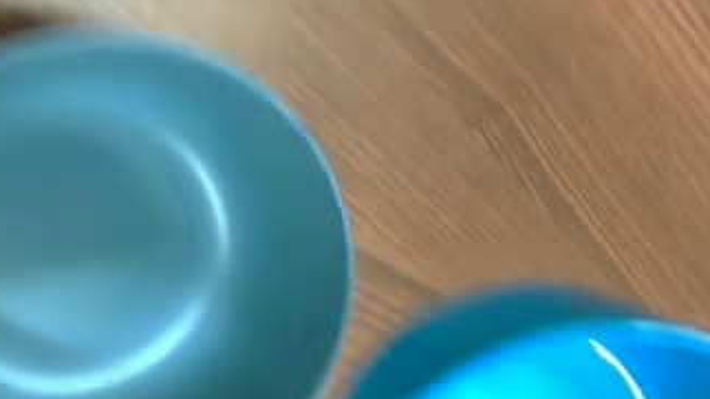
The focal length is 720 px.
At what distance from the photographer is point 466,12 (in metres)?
0.379

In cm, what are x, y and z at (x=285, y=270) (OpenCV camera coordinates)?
(-2.7, 2.7, 27.4)

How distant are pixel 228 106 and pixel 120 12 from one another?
3.54 inches

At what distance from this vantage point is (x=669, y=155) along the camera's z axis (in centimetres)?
49.1

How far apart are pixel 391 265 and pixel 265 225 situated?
0.427 ft

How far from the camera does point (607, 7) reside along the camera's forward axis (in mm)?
429

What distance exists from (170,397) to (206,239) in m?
0.065

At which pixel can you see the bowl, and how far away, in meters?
(71, 281), 0.269 meters

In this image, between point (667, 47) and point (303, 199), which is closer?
point (303, 199)

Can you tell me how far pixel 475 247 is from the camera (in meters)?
0.420

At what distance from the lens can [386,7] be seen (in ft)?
1.159

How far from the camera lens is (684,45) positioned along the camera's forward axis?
1.550 feet

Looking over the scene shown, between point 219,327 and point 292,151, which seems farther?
point 219,327

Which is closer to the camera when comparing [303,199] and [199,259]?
[303,199]

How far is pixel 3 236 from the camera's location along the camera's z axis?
9.93 inches

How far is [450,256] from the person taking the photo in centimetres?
41.3

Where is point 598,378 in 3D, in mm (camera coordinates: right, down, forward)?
(47, 35, 144)

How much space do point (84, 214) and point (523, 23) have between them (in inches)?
10.08
